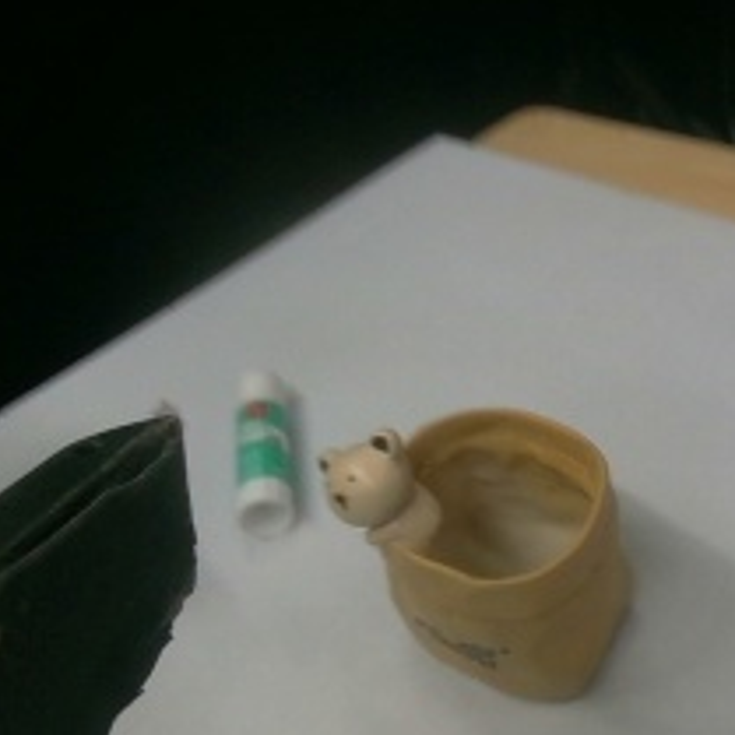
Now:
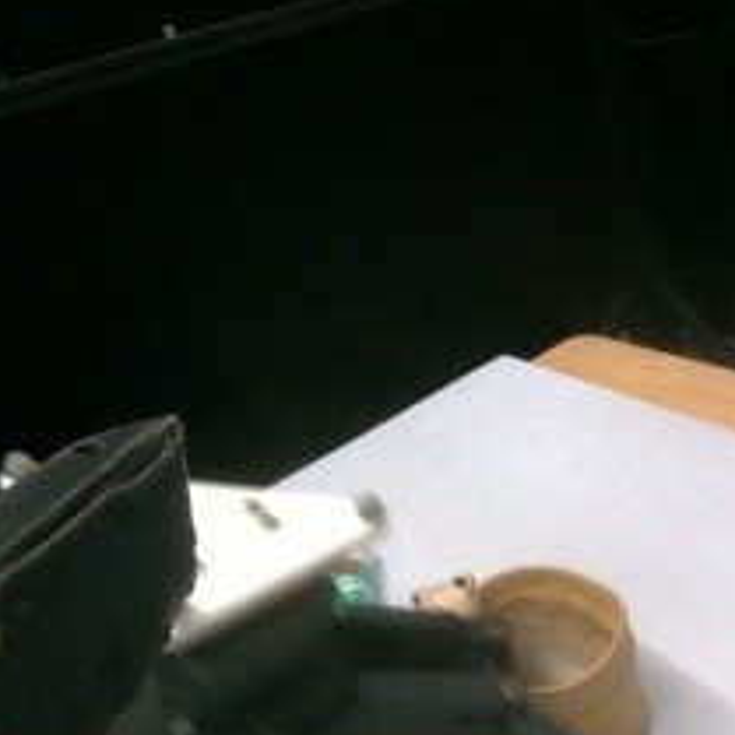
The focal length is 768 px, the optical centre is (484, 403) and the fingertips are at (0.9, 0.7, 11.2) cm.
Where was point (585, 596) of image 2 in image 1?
[550, 445]
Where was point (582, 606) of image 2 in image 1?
[546, 457]
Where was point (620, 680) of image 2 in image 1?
[600, 556]
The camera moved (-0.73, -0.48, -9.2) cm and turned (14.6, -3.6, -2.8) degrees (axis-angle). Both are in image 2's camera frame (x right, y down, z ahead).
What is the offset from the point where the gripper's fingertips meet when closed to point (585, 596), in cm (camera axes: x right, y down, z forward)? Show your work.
Same point in image 1: (550, 445)
Lens distortion: small
Without the rotation = (550, 445) rotated by (-14.6, 3.6, 2.8) degrees = (596, 654)
Disparity in y = 654 - 596 = 58 px
Pixels from centre = 654 - 403 = 251 px
Depth = (focal length · move down - pixels from centre · move ahead) / disparity = (768 · (-0.48) - 251 · (-9.2)) / 58 = (-368.64 - (-2309.2)) / 58 = 1940.56 / 58 = 33.5 cm
Right of the camera = (x - centre x) · depth / focal length = (585 - 484) · 33.5 / 768 = 4.4 cm
Down from the camera = (y - centre y) · depth / focal length = (596 - 403) · 33.5 / 768 = 8.4 cm
From the fingertips = (right, down, depth) - fingertips = (4.4, 8.4, 33.5) - (0.9, 0.7, 11.2) = (3.5, 7.7, 22.3) cm
If I closed now, would that point be between the fingertips? no
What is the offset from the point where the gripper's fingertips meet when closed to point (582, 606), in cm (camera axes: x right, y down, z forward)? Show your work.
Same point in image 1: (546, 457)
Lens distortion: small
Without the rotation = (546, 457) rotated by (-14.6, 3.6, 2.8) degrees = (592, 667)
Disparity in y = 667 - 606 = 61 px
Pixels from centre = 667 - 403 = 264 px
Depth = (focal length · move down - pixels from centre · move ahead) / disparity = (768 · (-0.48) - 264 · (-9.2)) / 61 = (-368.64 - (-2428.8)) / 61 = 2060.16 / 61 = 33.8 cm
Right of the camera = (x - centre x) · depth / focal length = (582 - 484) · 33.8 / 768 = 4.3 cm
Down from the camera = (y - centre y) · depth / focal length = (606 - 403) · 33.8 / 768 = 8.9 cm
From the fingertips = (right, down, depth) - fingertips = (4.3, 8.9, 33.8) - (0.9, 0.7, 11.2) = (3.4, 8.2, 22.6) cm
If I closed now, would that point be between the fingertips? no
